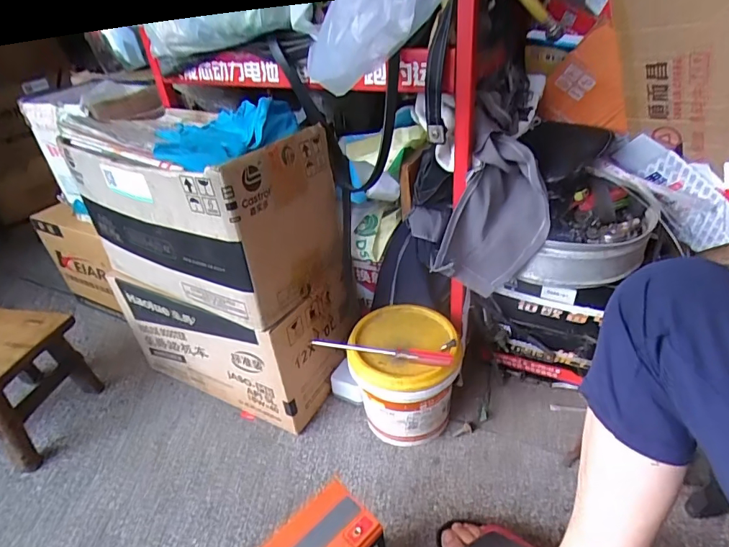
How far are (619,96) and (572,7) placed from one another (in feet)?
0.53

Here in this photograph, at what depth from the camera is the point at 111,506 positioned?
73.3 cm

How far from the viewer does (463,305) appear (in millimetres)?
778

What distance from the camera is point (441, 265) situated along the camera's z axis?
0.68m

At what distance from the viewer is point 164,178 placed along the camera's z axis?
599 mm

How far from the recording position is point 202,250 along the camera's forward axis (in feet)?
2.10

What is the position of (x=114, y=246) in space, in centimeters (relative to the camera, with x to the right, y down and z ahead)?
(-45.1, -4.9, 82.2)

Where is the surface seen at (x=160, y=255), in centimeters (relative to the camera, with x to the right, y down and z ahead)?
(-32.0, -2.8, 71.5)

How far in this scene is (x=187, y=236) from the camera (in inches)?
25.26

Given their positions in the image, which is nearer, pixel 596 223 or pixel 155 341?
pixel 596 223

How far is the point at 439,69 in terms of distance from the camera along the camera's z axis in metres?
0.52

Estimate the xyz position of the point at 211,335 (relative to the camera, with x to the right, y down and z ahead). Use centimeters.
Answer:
(-25.9, 10.6, 77.5)

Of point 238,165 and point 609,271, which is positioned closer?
point 238,165

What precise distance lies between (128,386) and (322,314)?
490mm

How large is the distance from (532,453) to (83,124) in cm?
89.0

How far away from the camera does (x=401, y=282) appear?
81.2 centimetres

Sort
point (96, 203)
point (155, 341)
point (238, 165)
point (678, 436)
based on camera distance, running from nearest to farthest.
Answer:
point (678, 436)
point (238, 165)
point (96, 203)
point (155, 341)

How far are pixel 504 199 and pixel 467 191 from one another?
0.07 meters

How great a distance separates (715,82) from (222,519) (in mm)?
905

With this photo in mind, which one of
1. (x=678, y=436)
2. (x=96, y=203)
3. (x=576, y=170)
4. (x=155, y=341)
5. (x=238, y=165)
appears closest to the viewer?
(x=678, y=436)

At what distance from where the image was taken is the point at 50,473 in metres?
0.80

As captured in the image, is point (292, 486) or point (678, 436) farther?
point (292, 486)

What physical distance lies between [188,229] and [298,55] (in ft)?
1.07
